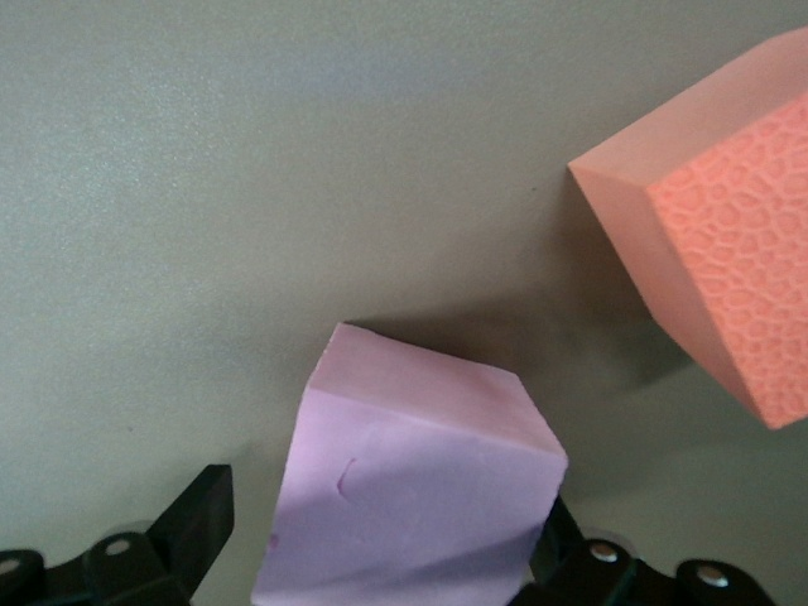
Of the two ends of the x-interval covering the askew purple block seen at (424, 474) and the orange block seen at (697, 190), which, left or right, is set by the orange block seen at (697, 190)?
right
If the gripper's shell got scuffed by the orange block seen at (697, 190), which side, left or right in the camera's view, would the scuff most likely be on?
right
